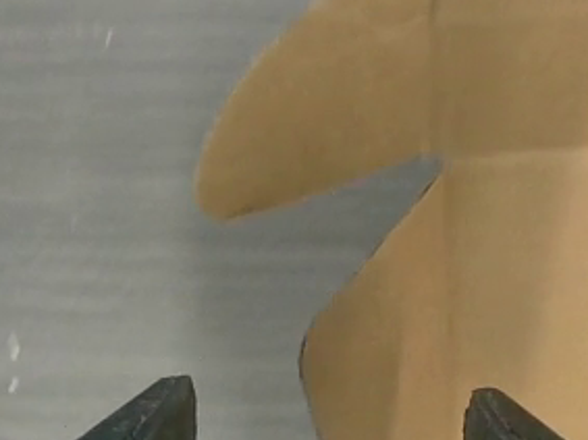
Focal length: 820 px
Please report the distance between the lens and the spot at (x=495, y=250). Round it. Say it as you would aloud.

thirty centimetres

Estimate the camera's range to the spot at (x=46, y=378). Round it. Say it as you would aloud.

thirty-six centimetres

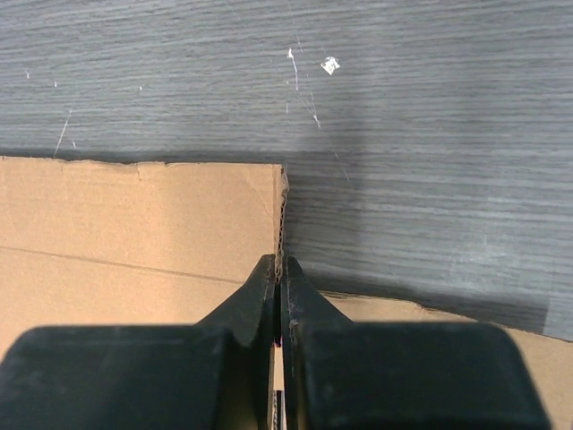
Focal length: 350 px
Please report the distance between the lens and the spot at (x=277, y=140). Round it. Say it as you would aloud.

seventeen centimetres

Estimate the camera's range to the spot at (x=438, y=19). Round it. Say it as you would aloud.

fourteen centimetres

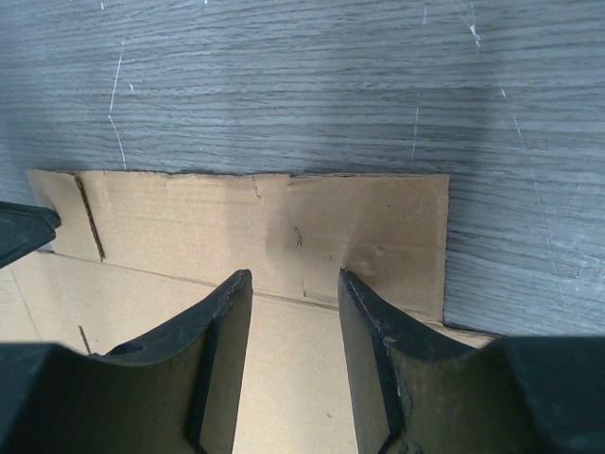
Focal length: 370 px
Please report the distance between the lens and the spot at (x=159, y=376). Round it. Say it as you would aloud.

five centimetres

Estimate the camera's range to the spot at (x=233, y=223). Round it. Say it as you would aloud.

seventeen centimetres

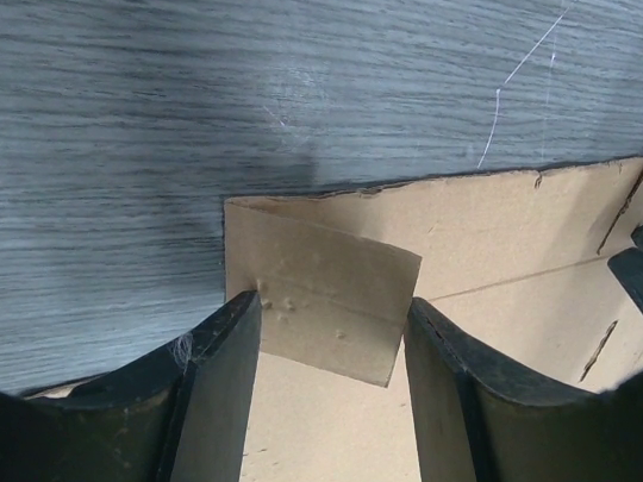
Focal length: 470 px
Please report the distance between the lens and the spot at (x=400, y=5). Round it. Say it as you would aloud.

twelve centimetres

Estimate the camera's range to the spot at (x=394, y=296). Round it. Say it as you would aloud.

fourteen centimetres

